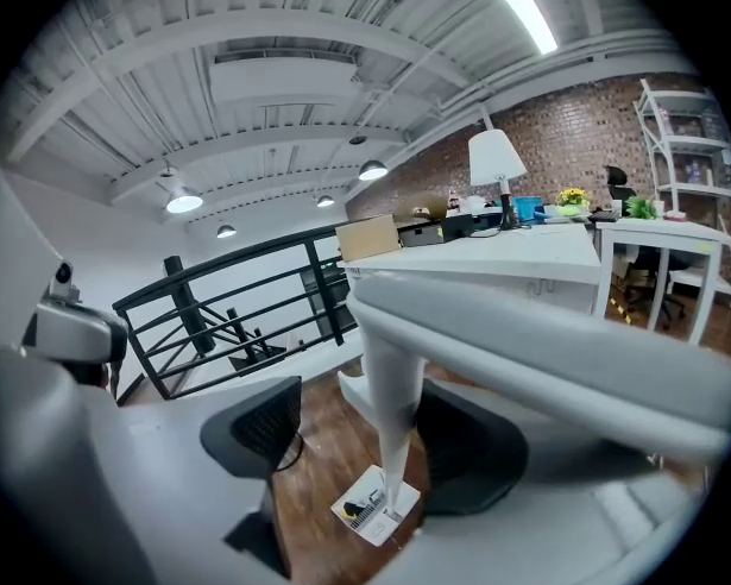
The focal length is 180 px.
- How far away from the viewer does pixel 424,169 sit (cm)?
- 324.7 cm
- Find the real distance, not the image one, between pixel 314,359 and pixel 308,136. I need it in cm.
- 330.1 cm
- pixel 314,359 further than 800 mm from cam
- yep
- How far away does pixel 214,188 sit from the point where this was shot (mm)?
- 3021 mm
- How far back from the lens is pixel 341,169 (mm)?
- 4526 mm
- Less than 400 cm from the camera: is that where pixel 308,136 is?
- yep
